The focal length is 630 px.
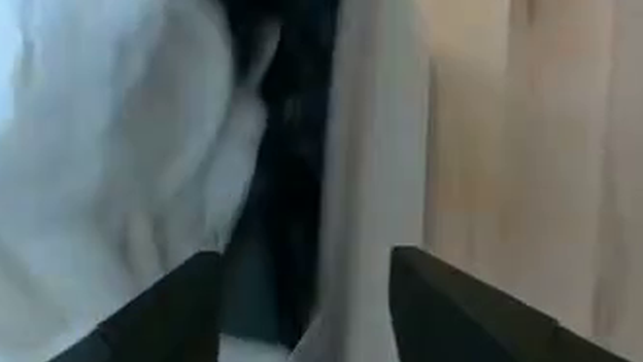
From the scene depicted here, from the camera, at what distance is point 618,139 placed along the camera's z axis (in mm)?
308

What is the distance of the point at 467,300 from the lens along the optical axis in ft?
0.295

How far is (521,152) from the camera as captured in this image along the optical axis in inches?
12.46

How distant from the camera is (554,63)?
312 mm

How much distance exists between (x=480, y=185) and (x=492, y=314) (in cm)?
24.4

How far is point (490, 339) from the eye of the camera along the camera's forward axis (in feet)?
0.246

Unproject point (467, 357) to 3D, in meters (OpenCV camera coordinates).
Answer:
(0.018, 0.022, 0.082)

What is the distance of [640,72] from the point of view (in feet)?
0.999

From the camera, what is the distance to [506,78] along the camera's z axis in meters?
0.316

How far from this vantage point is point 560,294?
0.316m

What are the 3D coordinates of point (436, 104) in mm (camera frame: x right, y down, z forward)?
(56, -39, 323)

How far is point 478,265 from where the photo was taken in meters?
0.322

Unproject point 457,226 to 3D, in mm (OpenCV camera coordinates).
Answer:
(67, 23, 324)

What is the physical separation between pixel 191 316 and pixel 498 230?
0.868ft

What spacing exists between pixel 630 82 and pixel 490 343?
0.882 ft
